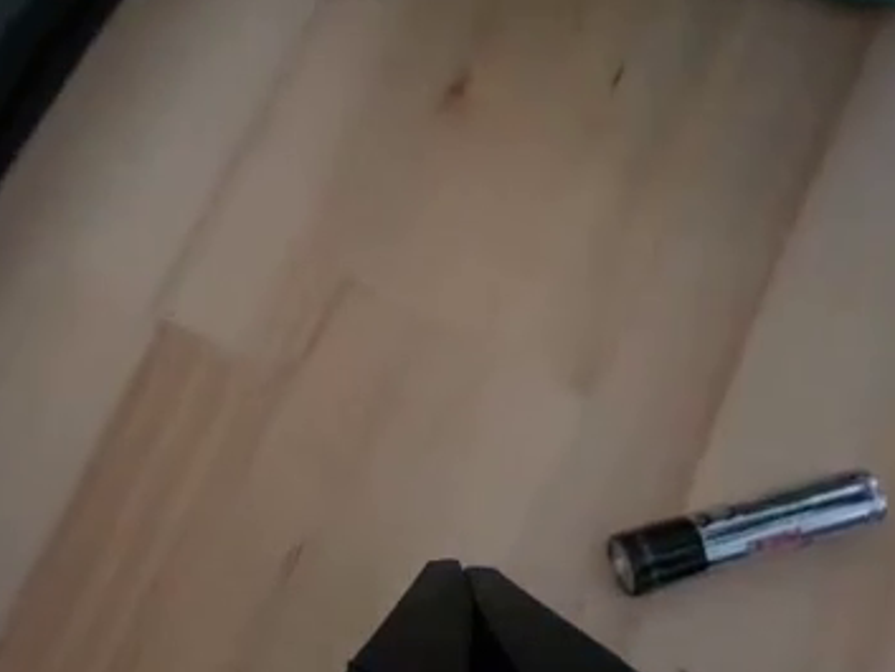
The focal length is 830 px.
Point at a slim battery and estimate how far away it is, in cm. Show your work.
Pixel: (751, 531)
Edges: (614, 569), (878, 484)
Size in pixels = sqrt((878 - 614)**2 + (569 - 484)**2) = 277 px
Actual size ~ 4.5 cm
Depth = focal length * actual size / size in pixels = 830 * 4.5 / 277 = 13.5 cm
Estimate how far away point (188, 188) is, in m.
0.140
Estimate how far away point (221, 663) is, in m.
0.125
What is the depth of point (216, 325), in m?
0.135
